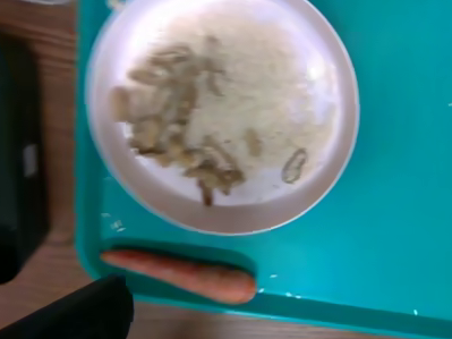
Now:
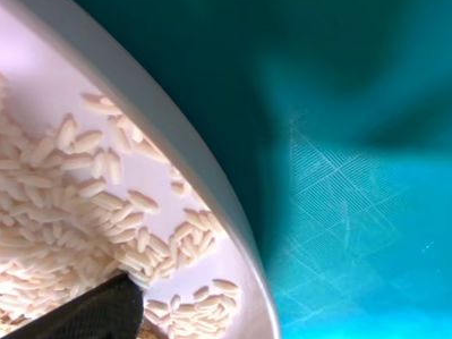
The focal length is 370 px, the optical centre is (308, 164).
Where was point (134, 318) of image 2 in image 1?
on the gripper
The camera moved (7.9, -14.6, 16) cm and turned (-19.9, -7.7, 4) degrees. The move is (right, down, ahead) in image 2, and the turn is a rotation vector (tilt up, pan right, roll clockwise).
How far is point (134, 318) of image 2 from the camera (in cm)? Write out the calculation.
In image 1: it moves with the camera, so can't triangulate
Estimated depth ≈ 9.2 cm
